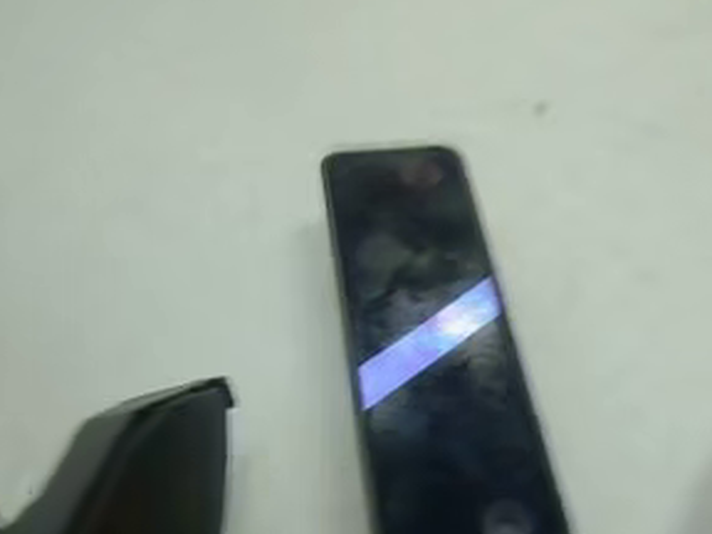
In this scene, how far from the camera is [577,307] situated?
0.14 m

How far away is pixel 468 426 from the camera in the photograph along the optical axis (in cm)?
10.9

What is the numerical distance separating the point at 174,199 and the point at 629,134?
105 millimetres

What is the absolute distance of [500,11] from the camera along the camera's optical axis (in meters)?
0.22

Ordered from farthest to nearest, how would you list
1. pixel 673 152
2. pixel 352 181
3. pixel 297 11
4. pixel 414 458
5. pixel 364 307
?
1. pixel 297 11
2. pixel 673 152
3. pixel 352 181
4. pixel 364 307
5. pixel 414 458

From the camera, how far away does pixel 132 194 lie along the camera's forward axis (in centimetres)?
17.6

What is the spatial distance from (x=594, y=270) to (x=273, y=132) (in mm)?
82

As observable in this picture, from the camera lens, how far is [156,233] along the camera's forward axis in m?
0.17

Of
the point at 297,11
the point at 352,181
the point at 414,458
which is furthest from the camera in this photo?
the point at 297,11

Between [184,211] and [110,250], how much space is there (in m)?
0.02

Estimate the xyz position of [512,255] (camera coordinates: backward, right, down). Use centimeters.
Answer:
(-15.6, 3.3, -0.3)

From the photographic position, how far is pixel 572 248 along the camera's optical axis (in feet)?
0.51

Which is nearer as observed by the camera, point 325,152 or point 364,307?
point 364,307

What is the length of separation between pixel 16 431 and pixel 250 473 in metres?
0.04

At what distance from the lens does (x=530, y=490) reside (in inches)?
3.94

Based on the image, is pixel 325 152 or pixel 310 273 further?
pixel 325 152

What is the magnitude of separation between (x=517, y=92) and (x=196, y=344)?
0.10 m

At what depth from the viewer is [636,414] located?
0.411 ft

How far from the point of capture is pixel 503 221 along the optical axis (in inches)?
6.40

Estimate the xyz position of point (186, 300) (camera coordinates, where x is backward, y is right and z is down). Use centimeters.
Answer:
(-15.4, -3.2, 0.7)

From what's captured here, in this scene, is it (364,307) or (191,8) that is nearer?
(364,307)

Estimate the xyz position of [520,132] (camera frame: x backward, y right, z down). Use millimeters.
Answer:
(-183, 40, -33)
